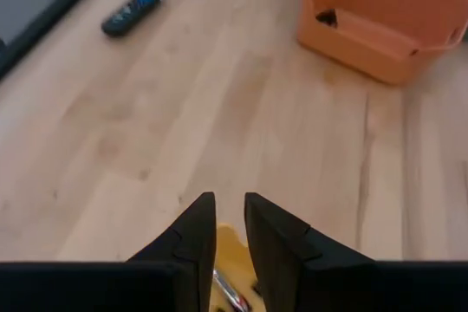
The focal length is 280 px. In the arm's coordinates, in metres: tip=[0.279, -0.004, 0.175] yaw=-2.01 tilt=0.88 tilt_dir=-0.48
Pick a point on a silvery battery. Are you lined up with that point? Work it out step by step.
Silvery battery: at (223, 289)
Spot straight below the gripper: (208, 276)
Error right in the image ≈ 0.014 m
Error up in the image ≈ -0.011 m
Image right, in the arm's axes = (cos(yaw), sin(yaw)) = (cos(-2.01), sin(-2.01)) = (-0.425, -0.905)
Image up, in the arm's axes = (-sin(yaw), cos(yaw)) = (0.905, -0.425)
Move = error right × image right + error up × image up = 0.014 × (-0.425, -0.905) + (-0.011) × (0.905, -0.425) = (-0.016, -0.008) m
Target = tip + move = (0.279, -0.004) + (-0.016, -0.008) = (0.263, -0.012) m
Length of the move = √((-0.016)² + (-0.008)²) = 0.018 m
Lined up (within 0.02 m)? 0.018 < 0.02, so yes
